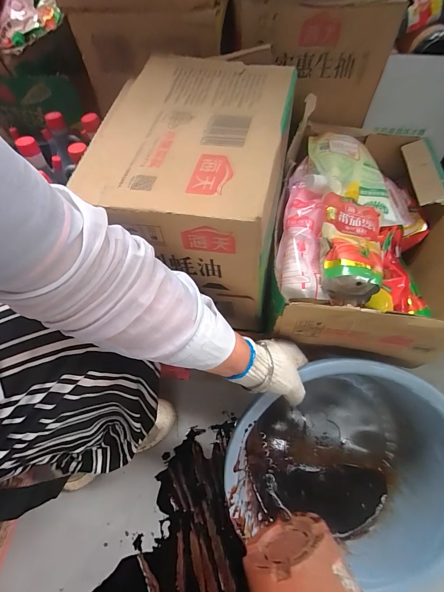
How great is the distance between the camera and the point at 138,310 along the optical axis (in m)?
0.249

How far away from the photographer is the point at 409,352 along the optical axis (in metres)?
0.397

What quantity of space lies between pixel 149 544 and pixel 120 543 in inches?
2.06

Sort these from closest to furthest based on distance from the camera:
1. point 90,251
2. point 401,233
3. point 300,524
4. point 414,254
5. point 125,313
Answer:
point 90,251 < point 125,313 < point 300,524 < point 401,233 < point 414,254

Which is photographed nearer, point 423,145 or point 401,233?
point 401,233

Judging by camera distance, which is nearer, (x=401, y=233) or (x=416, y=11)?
(x=401, y=233)

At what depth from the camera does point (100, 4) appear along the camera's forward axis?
426mm

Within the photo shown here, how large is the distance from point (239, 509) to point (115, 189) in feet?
1.515

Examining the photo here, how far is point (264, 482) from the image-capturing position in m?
0.543

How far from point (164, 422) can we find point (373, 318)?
17.83 inches

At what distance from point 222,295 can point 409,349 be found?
0.852 feet

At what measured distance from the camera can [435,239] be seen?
45.8 centimetres

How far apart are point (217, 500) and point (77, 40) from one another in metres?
0.831

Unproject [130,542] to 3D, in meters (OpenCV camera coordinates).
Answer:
(-0.163, 0.439, 0.526)

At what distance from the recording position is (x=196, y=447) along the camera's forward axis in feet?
2.019

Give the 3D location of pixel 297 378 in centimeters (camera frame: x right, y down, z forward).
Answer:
(9.7, 10.6, 38.0)

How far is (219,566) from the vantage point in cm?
50.4

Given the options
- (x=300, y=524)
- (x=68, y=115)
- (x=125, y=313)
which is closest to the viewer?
(x=125, y=313)

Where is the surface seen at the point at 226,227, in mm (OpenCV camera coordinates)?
(5, -67, 292)

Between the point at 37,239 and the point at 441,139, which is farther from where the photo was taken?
the point at 441,139

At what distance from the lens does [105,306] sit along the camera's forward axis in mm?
238

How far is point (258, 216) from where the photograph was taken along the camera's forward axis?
276 mm

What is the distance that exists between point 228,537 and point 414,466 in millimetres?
346
